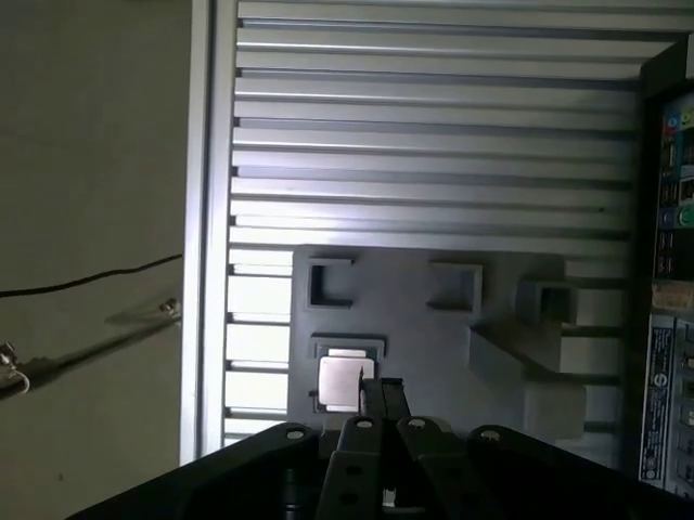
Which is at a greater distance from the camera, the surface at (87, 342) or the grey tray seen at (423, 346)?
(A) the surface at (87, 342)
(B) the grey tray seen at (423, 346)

A

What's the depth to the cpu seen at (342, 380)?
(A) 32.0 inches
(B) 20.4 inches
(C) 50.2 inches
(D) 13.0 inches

D

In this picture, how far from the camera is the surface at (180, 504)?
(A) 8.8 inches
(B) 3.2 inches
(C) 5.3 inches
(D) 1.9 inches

B

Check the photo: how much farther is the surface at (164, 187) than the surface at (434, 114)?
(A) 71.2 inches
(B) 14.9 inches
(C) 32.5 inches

C

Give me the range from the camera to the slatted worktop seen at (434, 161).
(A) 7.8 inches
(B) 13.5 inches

B

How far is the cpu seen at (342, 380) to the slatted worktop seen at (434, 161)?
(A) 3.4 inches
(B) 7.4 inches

B

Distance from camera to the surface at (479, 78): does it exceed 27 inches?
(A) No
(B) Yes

A

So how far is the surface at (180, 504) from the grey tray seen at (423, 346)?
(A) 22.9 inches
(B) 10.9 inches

B

